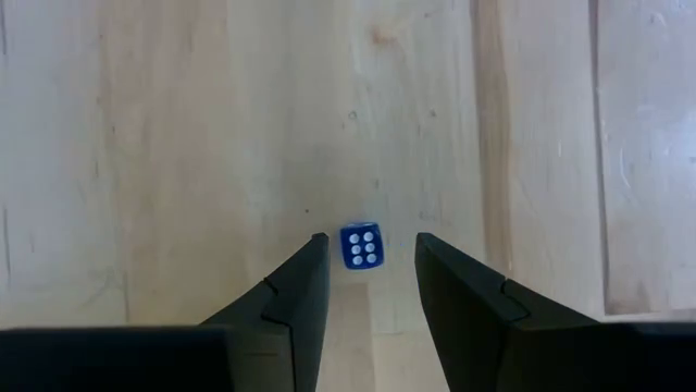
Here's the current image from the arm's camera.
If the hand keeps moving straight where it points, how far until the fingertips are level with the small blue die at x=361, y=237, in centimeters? 1.0 centimeters
